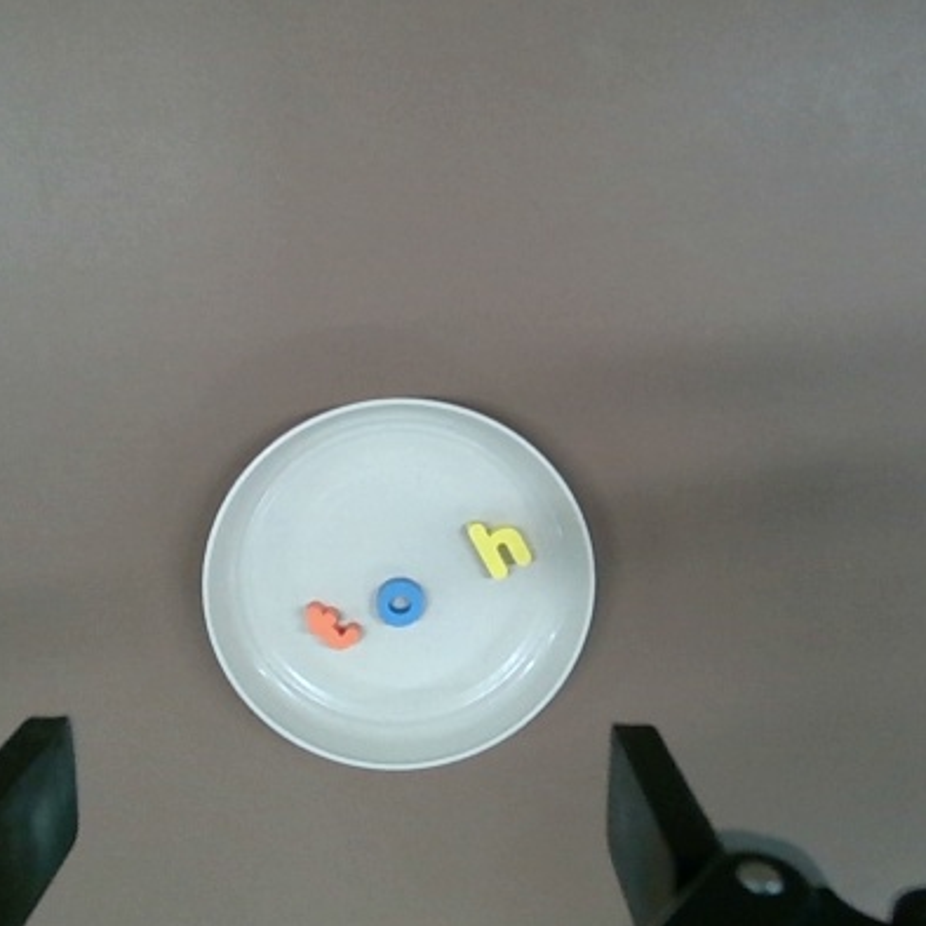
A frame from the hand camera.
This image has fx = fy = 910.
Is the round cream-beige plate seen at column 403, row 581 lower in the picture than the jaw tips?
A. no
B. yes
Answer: A
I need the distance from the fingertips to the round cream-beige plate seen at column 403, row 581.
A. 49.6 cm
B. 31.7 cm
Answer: B
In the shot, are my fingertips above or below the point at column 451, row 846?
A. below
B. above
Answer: B
